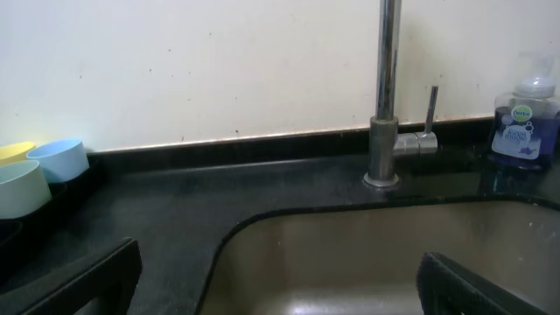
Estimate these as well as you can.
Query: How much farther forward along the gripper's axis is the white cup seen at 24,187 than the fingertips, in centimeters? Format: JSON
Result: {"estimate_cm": 24.4}
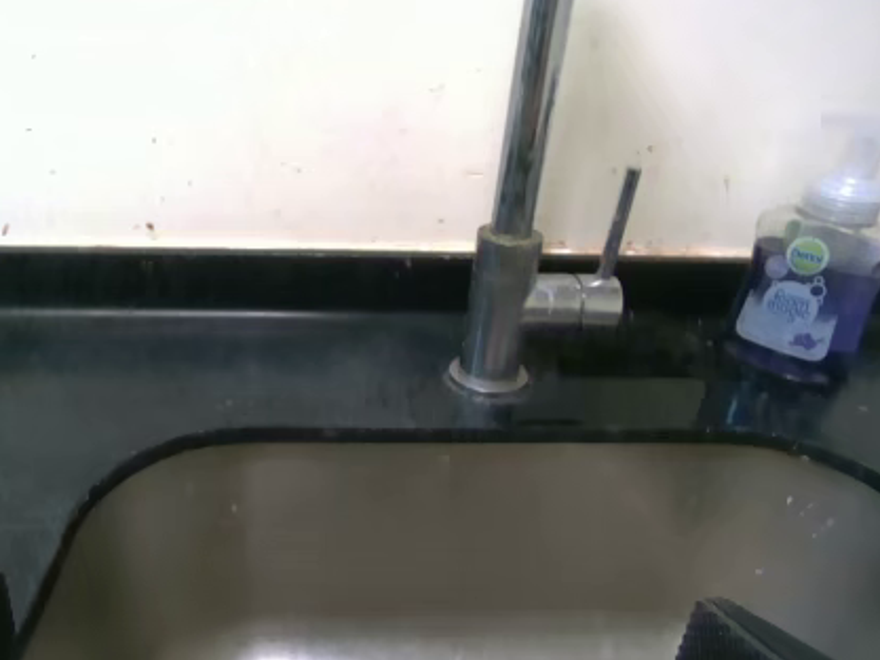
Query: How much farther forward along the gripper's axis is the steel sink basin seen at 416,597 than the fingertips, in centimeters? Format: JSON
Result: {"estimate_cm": 26.4}
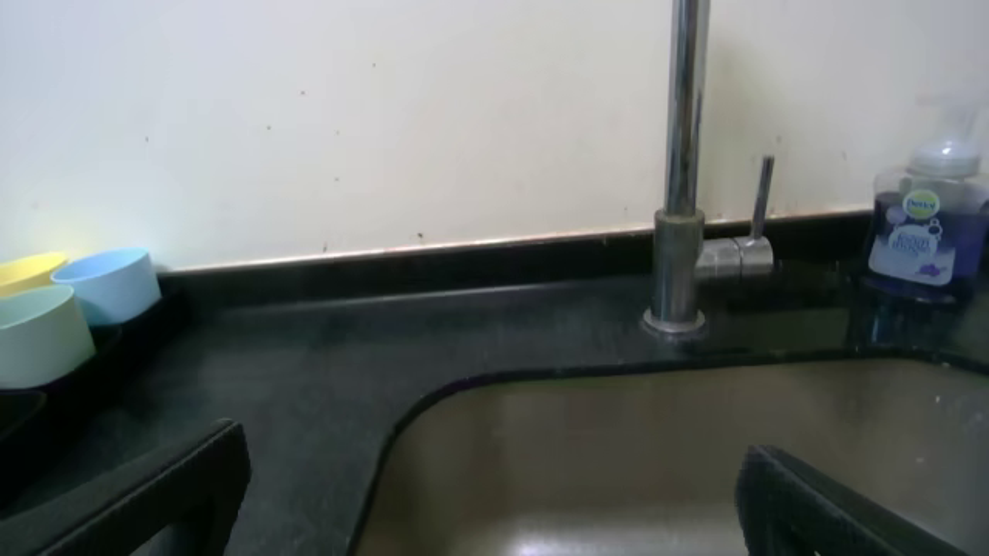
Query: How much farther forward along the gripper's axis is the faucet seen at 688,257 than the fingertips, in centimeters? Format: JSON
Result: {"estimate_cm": 28.0}
